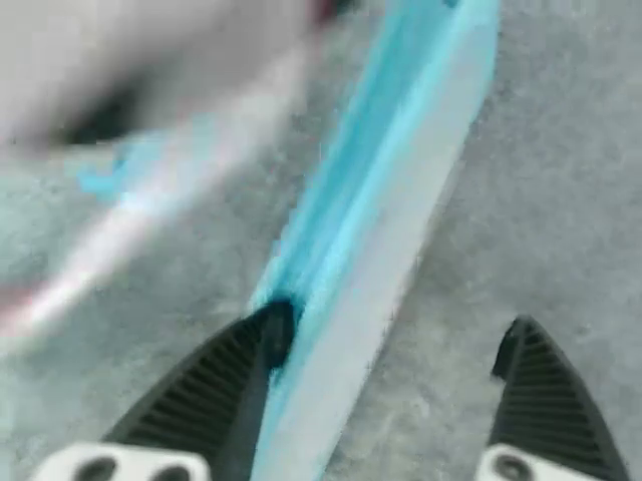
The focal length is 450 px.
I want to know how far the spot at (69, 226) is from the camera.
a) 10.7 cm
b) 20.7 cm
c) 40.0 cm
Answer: b
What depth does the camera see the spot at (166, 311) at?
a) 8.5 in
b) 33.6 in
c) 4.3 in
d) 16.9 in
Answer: a
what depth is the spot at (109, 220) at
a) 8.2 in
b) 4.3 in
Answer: a
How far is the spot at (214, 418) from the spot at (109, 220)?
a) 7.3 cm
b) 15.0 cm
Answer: b
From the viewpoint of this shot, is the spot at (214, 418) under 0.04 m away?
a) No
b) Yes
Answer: a
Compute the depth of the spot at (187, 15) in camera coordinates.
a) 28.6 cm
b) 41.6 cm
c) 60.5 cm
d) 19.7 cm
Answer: d
